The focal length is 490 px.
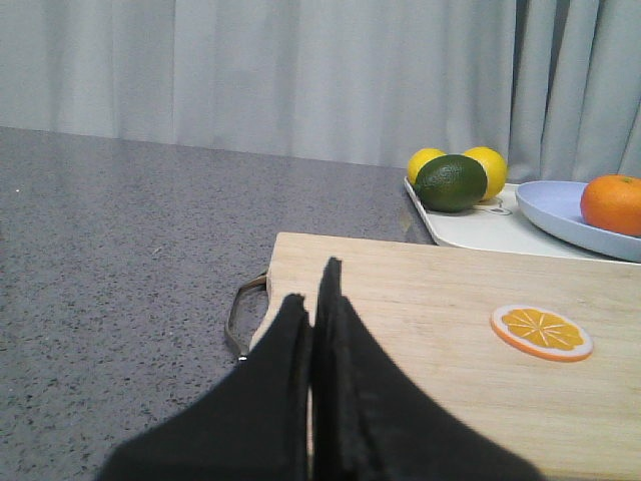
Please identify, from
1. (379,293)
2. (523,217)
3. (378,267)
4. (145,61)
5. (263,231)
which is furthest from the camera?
(145,61)

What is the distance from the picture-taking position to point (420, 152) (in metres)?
0.64

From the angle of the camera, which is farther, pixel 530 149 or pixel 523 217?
pixel 530 149

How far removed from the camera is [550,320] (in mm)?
313

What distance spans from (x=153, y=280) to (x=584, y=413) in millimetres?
273

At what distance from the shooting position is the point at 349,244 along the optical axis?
40.9cm

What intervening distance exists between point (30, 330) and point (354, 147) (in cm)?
56.9

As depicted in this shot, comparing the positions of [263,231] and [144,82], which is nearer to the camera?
[263,231]

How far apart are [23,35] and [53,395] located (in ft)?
2.13

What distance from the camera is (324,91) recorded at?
74.4 centimetres

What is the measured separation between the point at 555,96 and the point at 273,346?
0.78 meters

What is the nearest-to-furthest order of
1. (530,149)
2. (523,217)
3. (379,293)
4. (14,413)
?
1. (14,413)
2. (379,293)
3. (523,217)
4. (530,149)

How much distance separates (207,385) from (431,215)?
367 mm

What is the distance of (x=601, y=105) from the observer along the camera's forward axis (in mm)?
750

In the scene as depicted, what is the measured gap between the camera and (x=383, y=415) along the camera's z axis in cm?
6.9

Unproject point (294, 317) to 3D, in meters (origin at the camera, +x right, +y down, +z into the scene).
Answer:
(-0.006, 0.022, 0.109)

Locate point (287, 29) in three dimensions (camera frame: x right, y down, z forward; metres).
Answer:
(-0.048, -0.272, 0.712)

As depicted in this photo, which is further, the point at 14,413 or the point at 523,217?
the point at 523,217

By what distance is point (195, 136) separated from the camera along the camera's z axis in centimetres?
76.1

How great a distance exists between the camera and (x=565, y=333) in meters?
0.30

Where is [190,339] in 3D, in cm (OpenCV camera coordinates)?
(-7.6, 7.0, 28.6)

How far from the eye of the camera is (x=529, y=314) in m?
0.32

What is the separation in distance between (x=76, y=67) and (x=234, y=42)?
0.23 metres
